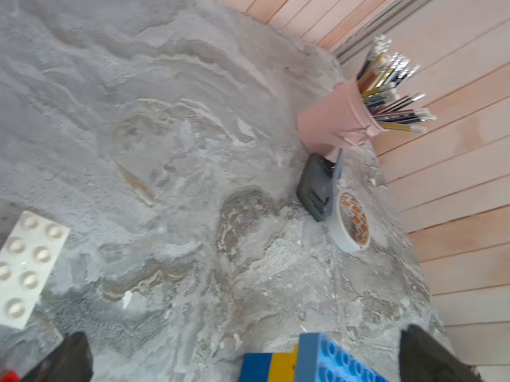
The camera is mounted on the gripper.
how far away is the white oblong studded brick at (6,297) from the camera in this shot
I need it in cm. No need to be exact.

19 centimeters.

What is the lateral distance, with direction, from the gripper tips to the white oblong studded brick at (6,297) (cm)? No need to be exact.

14 centimeters left.

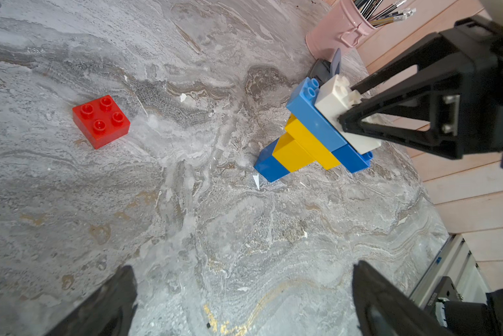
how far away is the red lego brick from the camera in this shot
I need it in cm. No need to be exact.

18 centimeters.

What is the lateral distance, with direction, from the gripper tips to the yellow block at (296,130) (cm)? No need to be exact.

5 centimeters right.

